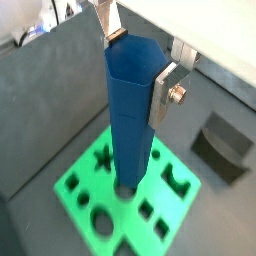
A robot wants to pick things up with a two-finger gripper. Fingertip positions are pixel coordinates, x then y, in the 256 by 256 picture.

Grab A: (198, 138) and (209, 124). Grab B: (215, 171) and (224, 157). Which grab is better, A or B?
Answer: B

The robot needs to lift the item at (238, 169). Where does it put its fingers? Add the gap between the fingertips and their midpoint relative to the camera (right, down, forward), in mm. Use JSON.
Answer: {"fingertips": [[223, 179], [232, 159]], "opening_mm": 53, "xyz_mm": [247, 72, 372]}

